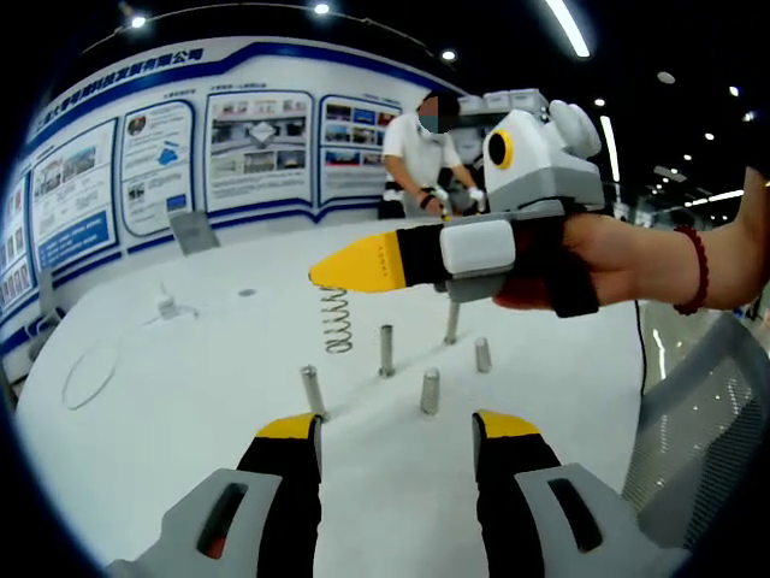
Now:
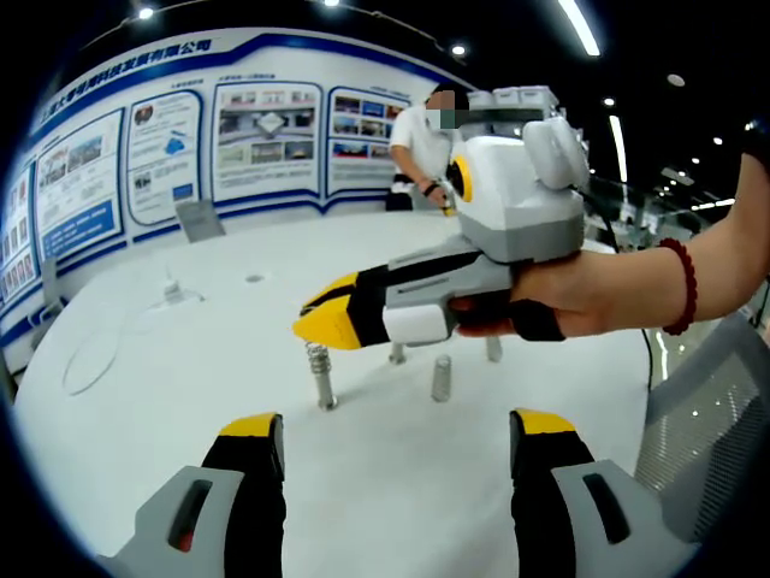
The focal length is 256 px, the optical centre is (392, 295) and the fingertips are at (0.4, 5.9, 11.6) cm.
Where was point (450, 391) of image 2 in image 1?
[439, 402]
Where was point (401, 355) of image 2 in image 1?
[390, 368]
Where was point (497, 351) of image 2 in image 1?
[486, 363]
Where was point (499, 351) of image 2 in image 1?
[489, 363]
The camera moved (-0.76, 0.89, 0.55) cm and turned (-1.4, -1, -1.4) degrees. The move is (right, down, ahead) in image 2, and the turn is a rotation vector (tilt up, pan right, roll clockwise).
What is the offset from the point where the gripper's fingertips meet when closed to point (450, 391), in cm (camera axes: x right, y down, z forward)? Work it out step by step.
Same point in image 1: (439, 402)
Lens distortion: small
Without the rotation = (439, 402) rotated by (1.4, 1, 1.4) degrees = (441, 396)
Parallax in x = 441 - 450 = -9 px, too small to triangulate
Depth ≈ 21.8 cm
Right of the camera ≈ 5.3 cm
Down from the camera ≈ 8.8 cm
Offset = (right, down, depth) - fingertips = (5.3, 8.8, 21.8) - (0.4, 5.9, 11.6) = (4.9, 2.9, 10.2) cm
Would closing now pinch that exact spot? no
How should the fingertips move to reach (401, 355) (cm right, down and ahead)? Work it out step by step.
Same point in image 1: (390, 368)
Lens distortion: small
Without the rotation = (390, 368) rotated by (1.4, 1, 1.4) degrees = (393, 361)
Parallax in x = 393 - 401 = -8 px, too small to triangulate
Depth ≈ 25.4 cm
Right of the camera = (x - centre x) * depth / focal length = (401 - 392) * 25.4 / 256 = 0.9 cm
Down from the camera = (y - centre y) * depth / focal length = (355 - 295) * 25.4 / 256 = 6.0 cm
Offset = (right, down, depth) - fingertips = (0.9, 6.0, 25.4) - (0.4, 5.9, 11.6) = (0.5, 0.1, 13.8) cm
Would closing now pinch that exact spot? no
